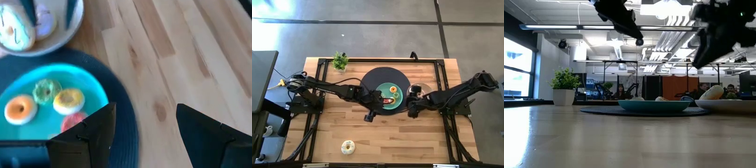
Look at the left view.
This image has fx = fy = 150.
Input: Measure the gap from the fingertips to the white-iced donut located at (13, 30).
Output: 13.1 in
